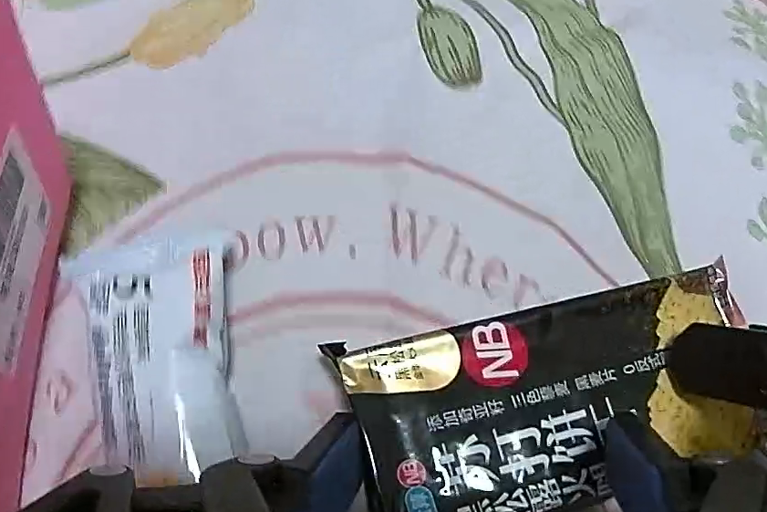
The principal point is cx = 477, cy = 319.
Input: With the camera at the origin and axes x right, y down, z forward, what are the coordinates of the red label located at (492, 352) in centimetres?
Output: (0.3, 1.9, 16.0)
